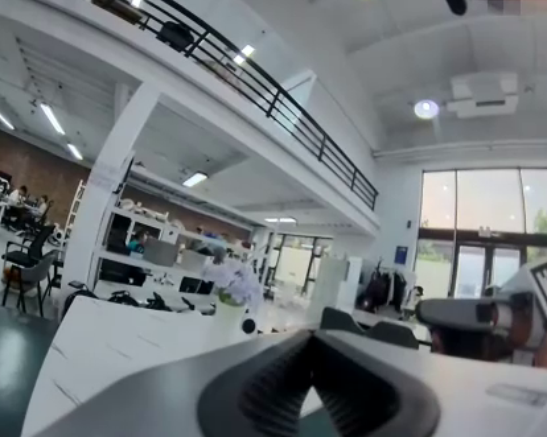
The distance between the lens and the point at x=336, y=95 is 3.9 m.
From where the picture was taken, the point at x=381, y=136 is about 5.0 m away.
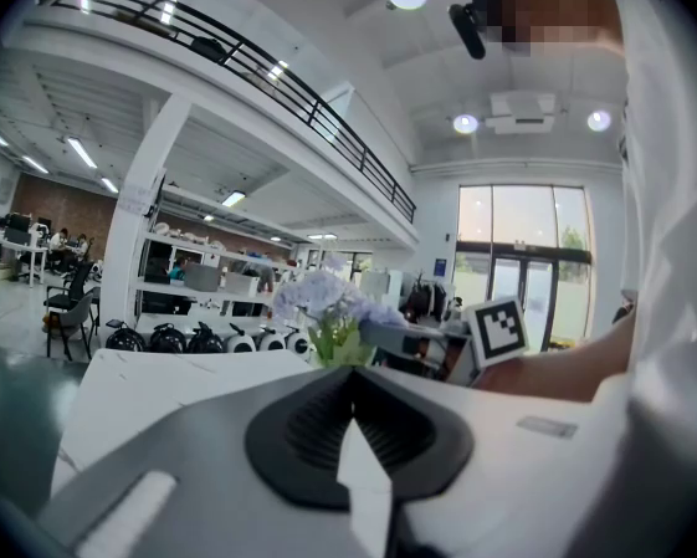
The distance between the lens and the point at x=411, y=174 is 4.9 m.
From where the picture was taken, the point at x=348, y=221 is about 3.9 m away.
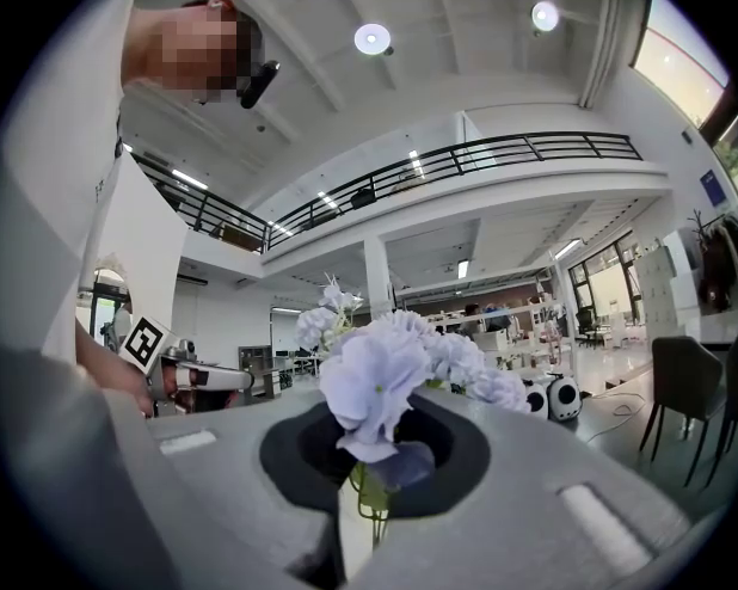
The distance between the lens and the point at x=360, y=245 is 2.4 m.
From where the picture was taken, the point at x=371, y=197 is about 2.7 m away.
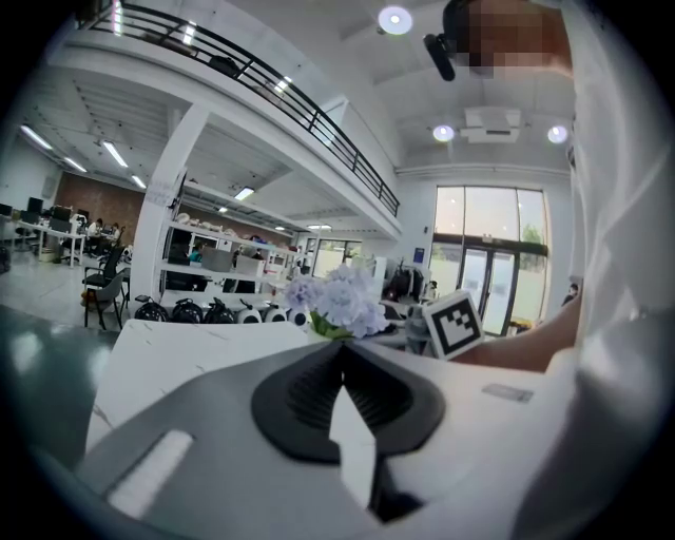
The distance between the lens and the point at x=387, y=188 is 4.2 m.
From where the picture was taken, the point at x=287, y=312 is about 2.0 m away.
